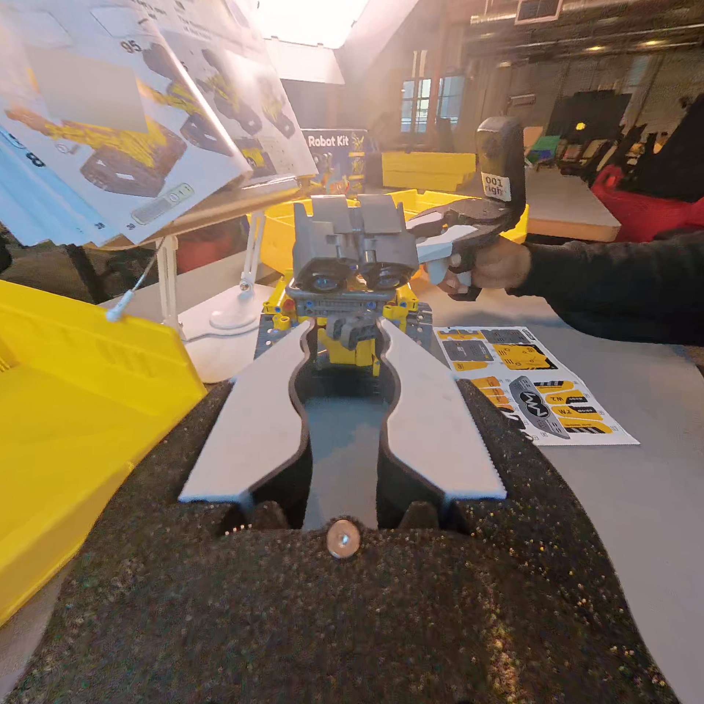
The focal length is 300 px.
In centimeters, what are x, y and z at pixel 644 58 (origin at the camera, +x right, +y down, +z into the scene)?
(436.2, -437.3, 440.6)

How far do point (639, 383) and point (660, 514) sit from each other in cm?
16.0

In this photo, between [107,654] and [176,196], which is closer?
[107,654]

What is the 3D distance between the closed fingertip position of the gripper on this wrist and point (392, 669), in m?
0.13

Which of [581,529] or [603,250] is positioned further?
[603,250]

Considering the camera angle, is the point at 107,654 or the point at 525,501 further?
the point at 525,501

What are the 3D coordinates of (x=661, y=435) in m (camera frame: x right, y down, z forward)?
(0.268, 0.073, 0.256)

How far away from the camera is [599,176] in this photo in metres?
1.11

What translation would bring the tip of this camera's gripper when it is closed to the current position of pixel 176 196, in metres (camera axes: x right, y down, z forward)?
(-0.122, -0.094, 0.053)

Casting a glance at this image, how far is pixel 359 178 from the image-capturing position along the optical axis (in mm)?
738

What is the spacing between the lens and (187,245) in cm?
230.1

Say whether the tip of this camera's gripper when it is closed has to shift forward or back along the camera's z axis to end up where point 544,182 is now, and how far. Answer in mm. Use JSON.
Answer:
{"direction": "forward", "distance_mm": 1054}

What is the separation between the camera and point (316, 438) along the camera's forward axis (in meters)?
0.25

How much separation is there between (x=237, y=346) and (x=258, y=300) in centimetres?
12.1

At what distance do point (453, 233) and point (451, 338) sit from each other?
0.417 ft

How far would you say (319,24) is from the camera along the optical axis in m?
0.59

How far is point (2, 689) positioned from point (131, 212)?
0.820 feet

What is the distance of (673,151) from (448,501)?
5.637ft

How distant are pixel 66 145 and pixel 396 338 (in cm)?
22.1

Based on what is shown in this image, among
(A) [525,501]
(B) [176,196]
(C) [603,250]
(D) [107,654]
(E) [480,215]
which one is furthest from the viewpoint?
(C) [603,250]

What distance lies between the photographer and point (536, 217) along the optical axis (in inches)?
25.89

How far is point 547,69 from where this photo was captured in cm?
468.7

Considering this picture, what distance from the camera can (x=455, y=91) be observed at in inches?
181.48

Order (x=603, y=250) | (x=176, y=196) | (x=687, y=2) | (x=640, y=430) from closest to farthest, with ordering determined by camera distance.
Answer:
(x=176, y=196) → (x=640, y=430) → (x=603, y=250) → (x=687, y=2)

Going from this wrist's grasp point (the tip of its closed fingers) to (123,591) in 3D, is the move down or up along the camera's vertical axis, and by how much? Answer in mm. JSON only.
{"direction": "down", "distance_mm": 54}

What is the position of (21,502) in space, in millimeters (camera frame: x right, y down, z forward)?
(-228, 104, 204)

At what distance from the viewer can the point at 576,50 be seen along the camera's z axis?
4661 millimetres
